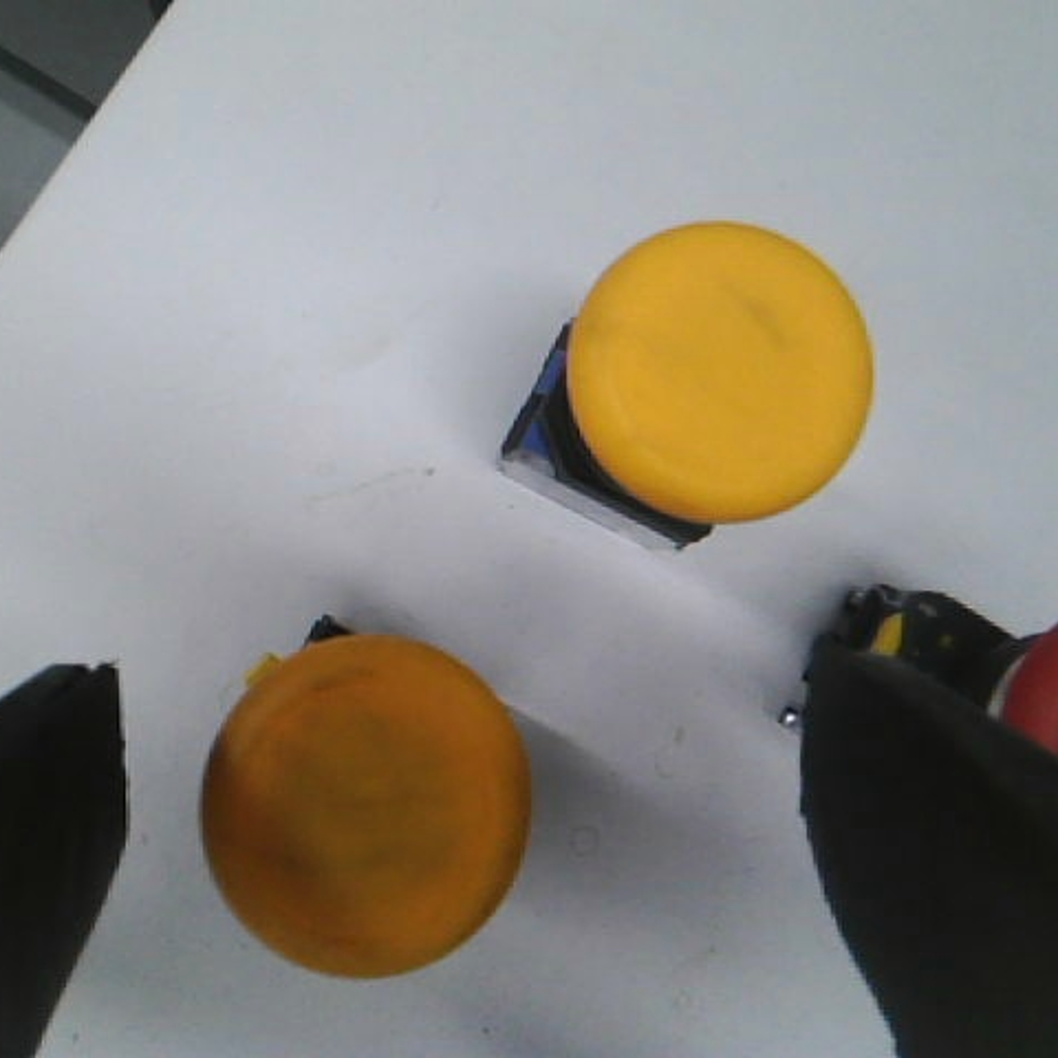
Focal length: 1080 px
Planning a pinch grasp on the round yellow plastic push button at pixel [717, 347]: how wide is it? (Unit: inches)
about 1.5 in
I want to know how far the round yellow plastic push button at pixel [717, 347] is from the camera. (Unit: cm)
about 13.5 cm
